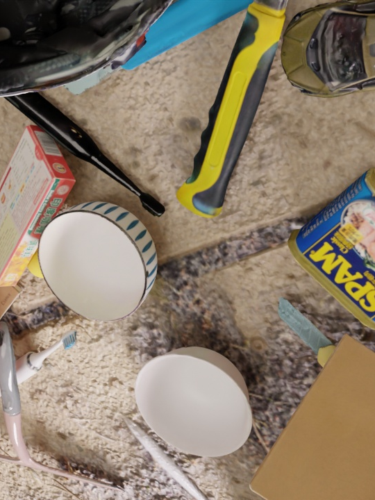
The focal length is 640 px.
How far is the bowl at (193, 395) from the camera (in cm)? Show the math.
Edges: (135, 400), (248, 400)
Real size parallel to the image plane ≈ 11.3 cm
Size in pixels = 248 - 135 = 113 px
Distance = focal length · real size / size in pixels = 640 · 11.3 / 113 = 64.0 cm
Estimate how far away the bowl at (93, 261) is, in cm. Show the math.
Edges: (29, 264), (157, 264)
Real size parallel to the image plane ≈ 12.4 cm
Size in pixels = 157 - 29 = 128 px
Distance = focal length · real size / size in pixels = 640 · 12.4 / 128 = 62.0 cm
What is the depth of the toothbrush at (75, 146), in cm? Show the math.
Edges: (19, 94), (164, 212)
Real size parallel to the image plane ≈ 17.7 cm
Size in pixels = √((164 - 19)² + (212 - 94)²) = 187 px
Distance = focal length · real size / size in pixels = 640 · 17.7 / 187 = 60.6 cm
